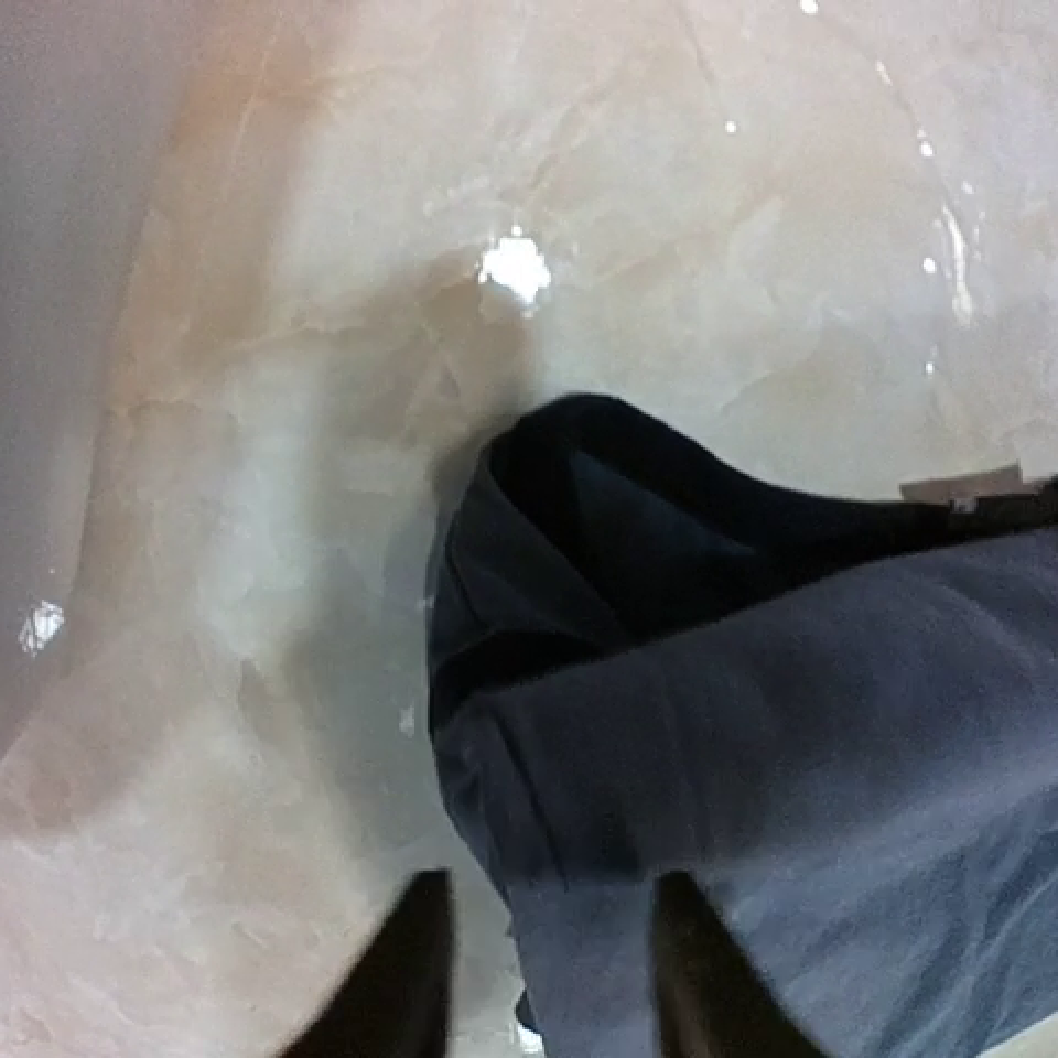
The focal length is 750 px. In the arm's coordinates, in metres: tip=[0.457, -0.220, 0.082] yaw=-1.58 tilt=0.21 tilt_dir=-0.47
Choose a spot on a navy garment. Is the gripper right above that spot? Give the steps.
Navy garment: pixel (944, 743)
Going straight down, the gripper lands at: (537, 799)
Error right in the picture ≈ 0.076 m
Error up in the picture ≈ 0.003 m
Picture right, in the arm's axes = (cos(yaw), sin(yaw)) = (cos(-1.58), sin(-1.58)) = (-0.009, -1.000)
Picture up, in the arm's axes = (-sin(yaw), cos(yaw)) = (1.000, -0.009)
Move = error right * picture right + error up * picture up = 0.076 * (-0.009, -1.000) + 0.003 * (1.000, -0.009) = (0.002, -0.076) m
New position = tip + move = (0.457, -0.220) + (0.002, -0.076) = (0.459, -0.296) m
Distance to move = sqrt(0.002^2 + (-0.076)^2) = 0.076 m
Lined up (within 0.02 m)? 0.076 >= 0.02, so no
